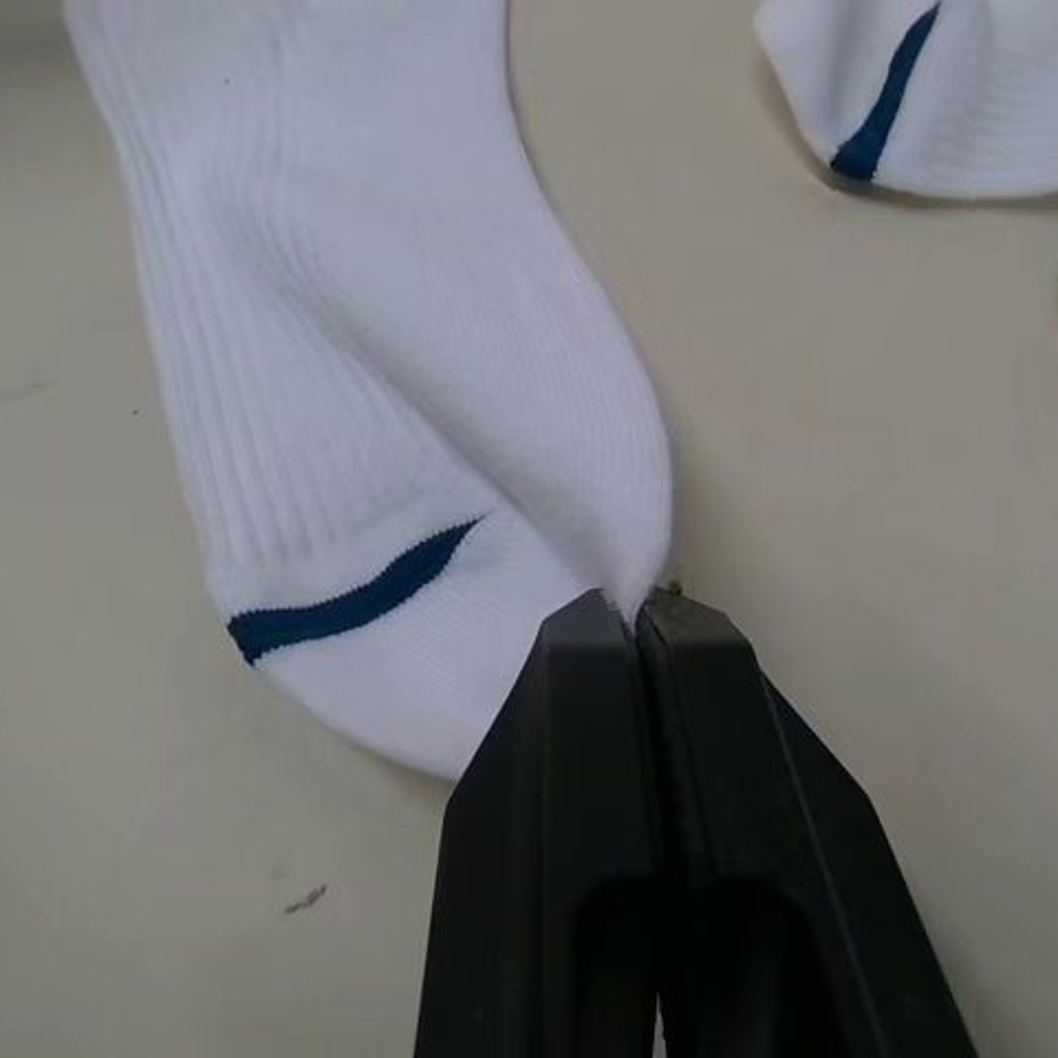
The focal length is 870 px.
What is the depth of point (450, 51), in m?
0.174
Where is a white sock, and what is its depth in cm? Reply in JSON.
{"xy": [417, 439], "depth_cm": 12.7}
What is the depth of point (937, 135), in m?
0.153
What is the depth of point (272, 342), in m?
0.139
